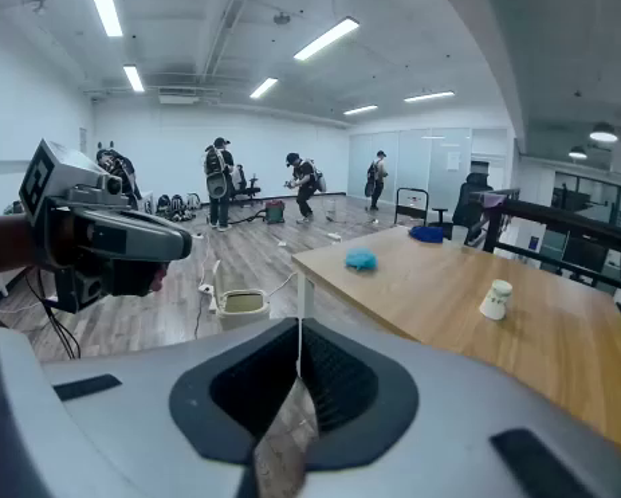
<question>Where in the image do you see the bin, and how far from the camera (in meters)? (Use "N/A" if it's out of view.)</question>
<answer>(242,302), 1.10m</answer>
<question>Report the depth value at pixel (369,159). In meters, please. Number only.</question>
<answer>6.23</answer>
